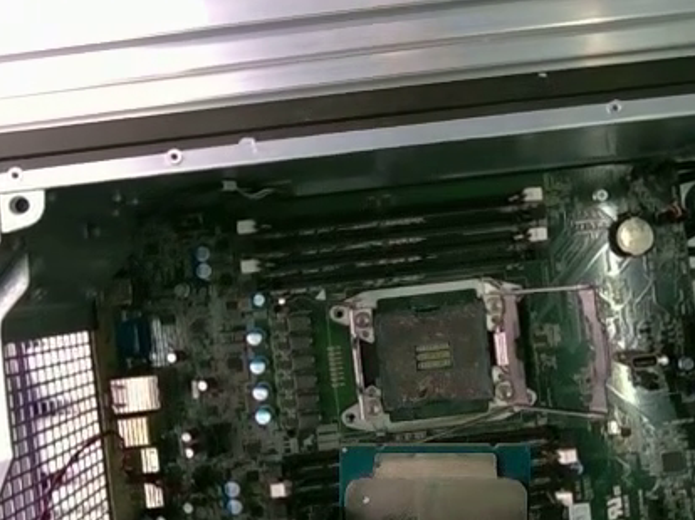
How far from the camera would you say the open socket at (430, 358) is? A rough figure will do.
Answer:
approx. 0.35 m
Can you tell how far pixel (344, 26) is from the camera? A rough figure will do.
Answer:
approx. 0.38 m
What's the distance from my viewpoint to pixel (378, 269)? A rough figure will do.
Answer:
approx. 0.35 m
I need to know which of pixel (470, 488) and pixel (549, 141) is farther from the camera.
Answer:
pixel (549, 141)
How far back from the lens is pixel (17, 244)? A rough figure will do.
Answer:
approx. 0.22 m
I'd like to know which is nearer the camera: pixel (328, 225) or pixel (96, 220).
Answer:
pixel (96, 220)
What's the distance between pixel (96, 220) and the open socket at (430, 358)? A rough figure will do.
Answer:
approx. 0.18 m
